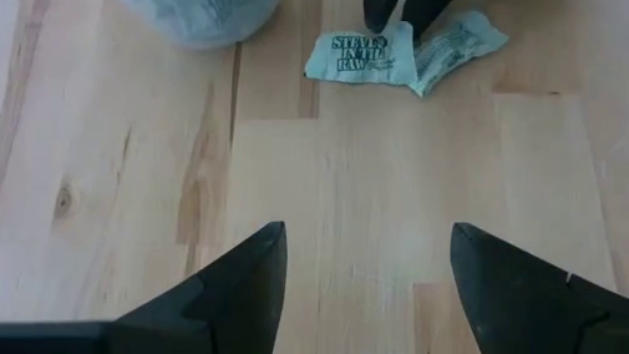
Question: Next, the distance between the spot at column 619, row 176 and the spot at column 483, row 158. (Unit: millimeters) Digits only.
Answer: 63

Question: Find the distance between the spot at column 599, row 268 and the camera. (Unit: millimeters) Digits only.
Answer: 170

Question: How much further from the camera does the spot at column 487, row 109 appear to be than the spot at column 268, row 309 in millimeters? Digits only.
Answer: 109

Question: The spot at column 619, row 176 is how far from the camera in millimeters? Digits only.
Answer: 180

Question: Any idea how far the spot at column 487, row 109 is from the spot at column 268, row 309 in millimeters? Digits only.
Answer: 158

Question: Depth estimate for the spot at column 483, row 158, please. (Unit: millimeters) Digits only.
Answer: 190

Question: How far does the spot at column 151, row 200 lie from the point of view of this shot in millimeters? Digits only.
Answer: 201

Question: Estimate how far from the lens the spot at column 131, row 193 is. (Unit: millimeters) Digits only.
Answer: 204

